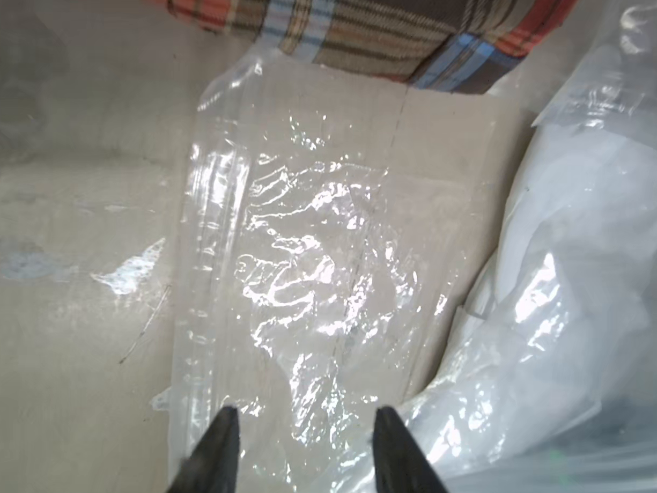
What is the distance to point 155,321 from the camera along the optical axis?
166 mm

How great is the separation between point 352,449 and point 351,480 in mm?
30

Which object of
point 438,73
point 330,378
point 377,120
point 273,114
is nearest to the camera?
point 438,73

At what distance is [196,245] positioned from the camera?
162mm

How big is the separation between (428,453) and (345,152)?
0.248m

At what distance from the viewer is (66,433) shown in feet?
0.547

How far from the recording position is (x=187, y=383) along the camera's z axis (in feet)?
0.611

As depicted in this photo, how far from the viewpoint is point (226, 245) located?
168 mm

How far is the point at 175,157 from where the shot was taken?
14.4 cm

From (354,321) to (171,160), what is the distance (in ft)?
0.448

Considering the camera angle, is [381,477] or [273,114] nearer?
[381,477]

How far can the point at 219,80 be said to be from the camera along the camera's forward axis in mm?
141

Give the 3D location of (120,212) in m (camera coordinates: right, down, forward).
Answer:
(-0.085, -0.013, 0.143)

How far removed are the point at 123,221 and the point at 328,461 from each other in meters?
0.208

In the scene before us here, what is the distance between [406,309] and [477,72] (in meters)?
0.146

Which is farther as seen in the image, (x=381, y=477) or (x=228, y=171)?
(x=228, y=171)

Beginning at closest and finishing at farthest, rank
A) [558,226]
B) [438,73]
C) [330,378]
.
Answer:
[438,73] < [330,378] < [558,226]

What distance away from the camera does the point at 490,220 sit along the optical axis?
248 mm

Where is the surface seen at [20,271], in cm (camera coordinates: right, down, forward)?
(-11.8, 0.9, 13.4)

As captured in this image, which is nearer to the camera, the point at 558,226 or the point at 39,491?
the point at 39,491

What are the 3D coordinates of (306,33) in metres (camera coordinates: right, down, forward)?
(-0.007, -0.065, 0.113)

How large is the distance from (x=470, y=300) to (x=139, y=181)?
8.91 inches

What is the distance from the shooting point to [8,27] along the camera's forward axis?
0.353 ft
